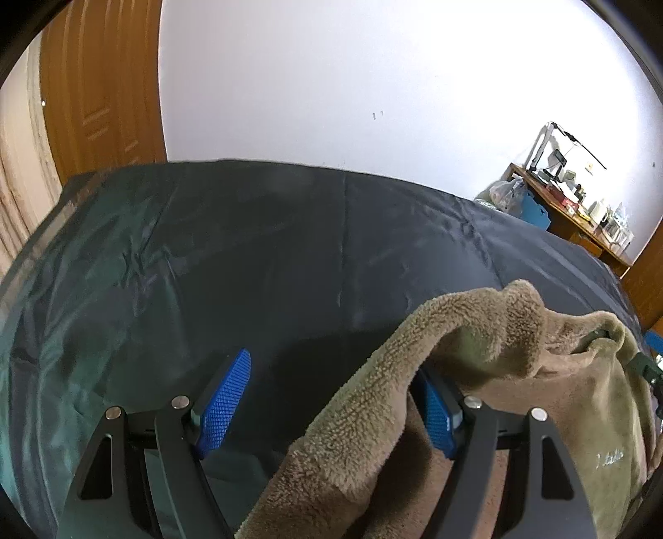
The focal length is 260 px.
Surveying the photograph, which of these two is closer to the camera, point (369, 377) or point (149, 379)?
point (369, 377)

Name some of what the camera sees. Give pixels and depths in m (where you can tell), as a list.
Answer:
- brown fleece garment (476, 373)
- dark green-to-navy sheet (248, 257): 0.189 m

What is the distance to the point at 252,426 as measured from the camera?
0.387 ft

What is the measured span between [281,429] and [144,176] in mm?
336

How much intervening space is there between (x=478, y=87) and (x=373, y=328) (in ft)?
4.686

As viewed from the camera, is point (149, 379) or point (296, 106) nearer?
point (149, 379)

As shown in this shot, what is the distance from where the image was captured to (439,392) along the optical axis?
0.080 metres

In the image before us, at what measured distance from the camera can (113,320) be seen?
0.442 ft

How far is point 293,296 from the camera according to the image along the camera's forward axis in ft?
0.571

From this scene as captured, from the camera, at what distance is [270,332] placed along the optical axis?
0.155 meters

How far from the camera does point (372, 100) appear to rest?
973 millimetres

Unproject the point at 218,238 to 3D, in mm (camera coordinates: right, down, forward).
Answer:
(-92, -36, 197)

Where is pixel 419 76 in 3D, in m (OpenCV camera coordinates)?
(0.428, -0.962, 0.850)

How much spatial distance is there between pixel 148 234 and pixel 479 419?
0.264m

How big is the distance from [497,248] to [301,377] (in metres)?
0.261

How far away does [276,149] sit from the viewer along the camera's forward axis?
1151 millimetres

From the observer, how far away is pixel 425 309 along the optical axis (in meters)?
0.098

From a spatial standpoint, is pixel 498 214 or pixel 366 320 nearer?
pixel 366 320
